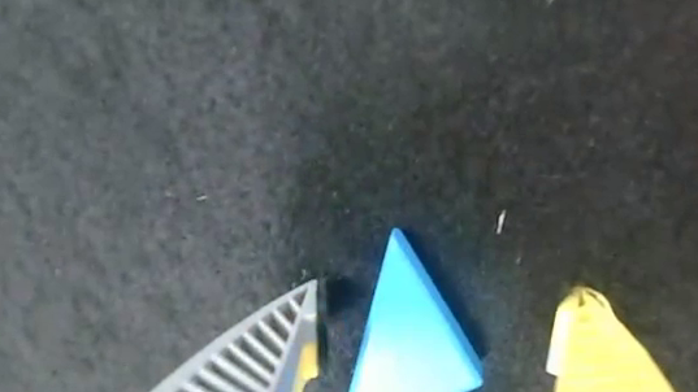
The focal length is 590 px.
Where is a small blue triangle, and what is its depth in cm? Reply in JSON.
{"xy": [417, 361], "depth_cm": 11.6}
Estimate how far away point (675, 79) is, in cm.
9.6
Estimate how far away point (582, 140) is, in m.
0.101
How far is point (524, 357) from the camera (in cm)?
11.5
